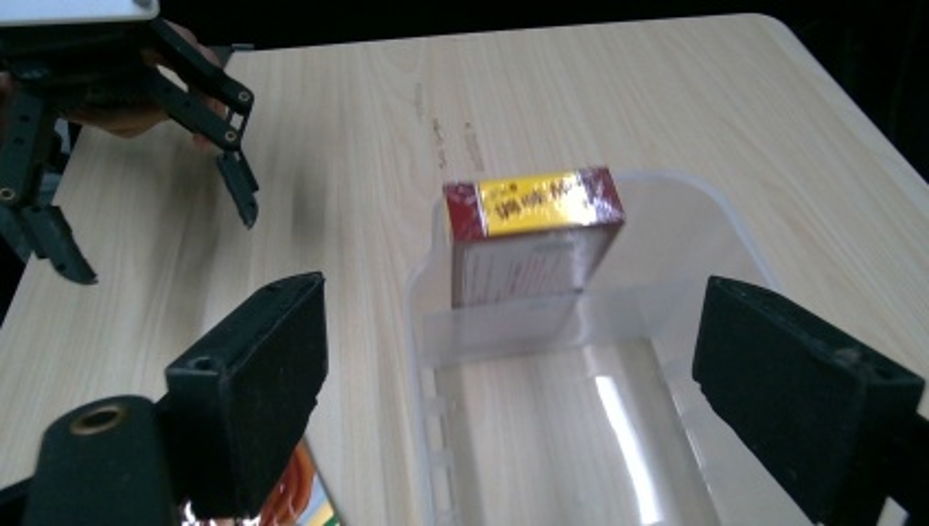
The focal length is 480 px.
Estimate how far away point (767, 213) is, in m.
0.320
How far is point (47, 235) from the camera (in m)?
0.209
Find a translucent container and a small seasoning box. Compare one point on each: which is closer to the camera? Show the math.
Translucent container: at (572, 432), depth ≈ 24.0 cm
Small seasoning box: at (537, 224), depth ≈ 15.6 cm
Depths: 15.6 < 24.0
Closer to the camera: small seasoning box
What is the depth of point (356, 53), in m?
0.408
